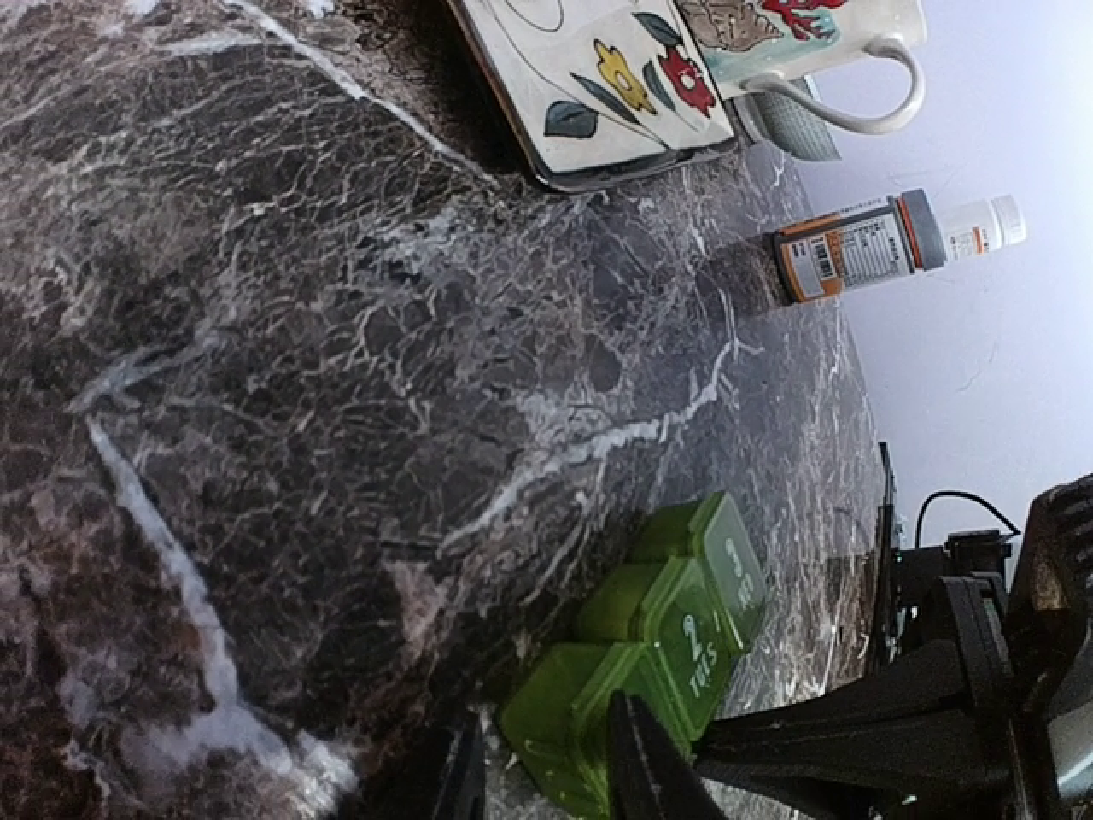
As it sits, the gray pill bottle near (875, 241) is 10 centimetres tall.
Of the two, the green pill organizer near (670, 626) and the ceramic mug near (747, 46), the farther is the ceramic mug.
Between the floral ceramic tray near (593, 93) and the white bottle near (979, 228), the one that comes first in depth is the floral ceramic tray.
